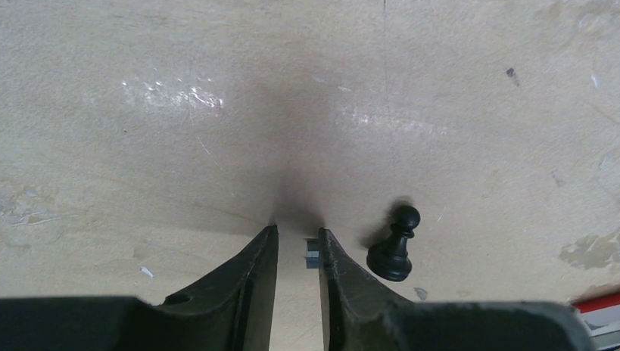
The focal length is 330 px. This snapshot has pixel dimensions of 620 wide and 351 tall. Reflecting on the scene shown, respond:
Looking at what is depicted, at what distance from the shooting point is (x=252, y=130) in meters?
0.121

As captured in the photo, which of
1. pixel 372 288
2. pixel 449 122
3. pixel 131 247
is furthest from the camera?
pixel 131 247

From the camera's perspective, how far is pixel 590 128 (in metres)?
0.130

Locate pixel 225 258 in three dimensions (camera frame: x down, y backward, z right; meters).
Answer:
(0.040, -0.157, -0.041)

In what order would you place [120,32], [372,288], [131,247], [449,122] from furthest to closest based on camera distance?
[131,247] → [449,122] → [120,32] → [372,288]

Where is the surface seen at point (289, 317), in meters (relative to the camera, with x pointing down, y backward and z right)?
(0.082, -0.187, -0.012)

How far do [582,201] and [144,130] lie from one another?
197 millimetres

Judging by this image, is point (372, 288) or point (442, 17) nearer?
point (372, 288)

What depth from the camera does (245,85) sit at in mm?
112

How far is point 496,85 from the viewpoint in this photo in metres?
0.118

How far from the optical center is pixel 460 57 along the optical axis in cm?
11.1

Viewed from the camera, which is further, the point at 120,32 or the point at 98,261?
the point at 98,261

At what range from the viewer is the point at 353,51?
0.354 ft

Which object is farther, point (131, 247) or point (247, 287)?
point (131, 247)

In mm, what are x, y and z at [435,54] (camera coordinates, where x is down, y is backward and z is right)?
(-41, -110, 43)

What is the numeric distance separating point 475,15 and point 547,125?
5.8 centimetres

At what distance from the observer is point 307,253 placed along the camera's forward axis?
0.513 feet

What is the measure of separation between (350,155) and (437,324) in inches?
3.97

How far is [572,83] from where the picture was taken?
119 millimetres

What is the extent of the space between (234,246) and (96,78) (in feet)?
0.285

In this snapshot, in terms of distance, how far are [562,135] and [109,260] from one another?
0.680 ft

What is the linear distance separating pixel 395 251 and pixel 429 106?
6.6cm

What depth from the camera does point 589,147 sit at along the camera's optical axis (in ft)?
0.445
